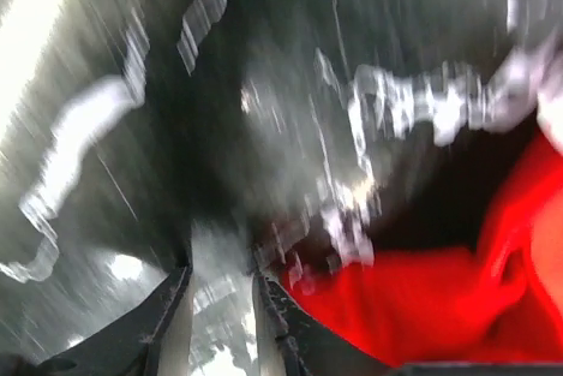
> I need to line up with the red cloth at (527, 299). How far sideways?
right 3.8 inches
